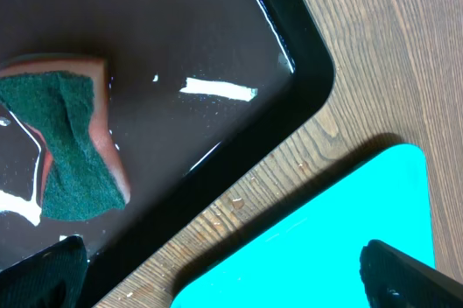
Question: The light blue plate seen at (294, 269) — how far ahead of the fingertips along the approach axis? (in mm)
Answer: 157 mm

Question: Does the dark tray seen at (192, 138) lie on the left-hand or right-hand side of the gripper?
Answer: left

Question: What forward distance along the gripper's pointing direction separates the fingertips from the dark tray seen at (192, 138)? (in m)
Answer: 0.119 m

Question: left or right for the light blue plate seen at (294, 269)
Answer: right

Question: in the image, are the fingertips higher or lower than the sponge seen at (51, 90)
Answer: lower

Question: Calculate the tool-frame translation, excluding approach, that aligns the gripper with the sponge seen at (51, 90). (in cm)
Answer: 8.5 cm left, then 3.8 cm up

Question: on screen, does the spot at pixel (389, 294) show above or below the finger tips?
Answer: below

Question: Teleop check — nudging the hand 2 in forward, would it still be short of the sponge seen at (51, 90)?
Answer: yes

